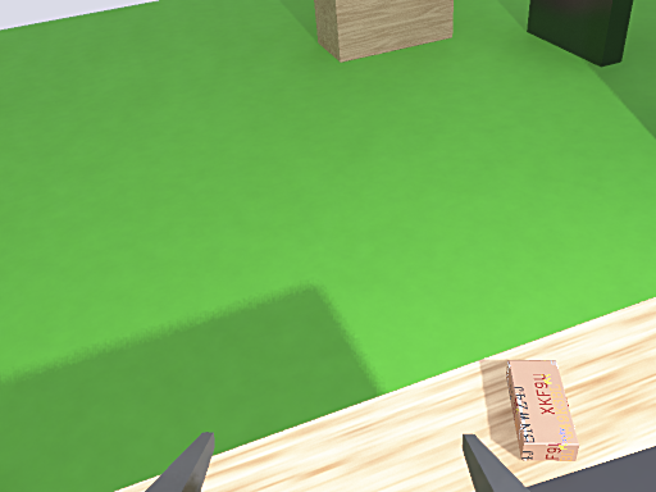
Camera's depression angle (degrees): 37
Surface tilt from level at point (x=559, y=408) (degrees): 0
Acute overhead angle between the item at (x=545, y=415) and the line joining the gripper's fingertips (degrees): 86
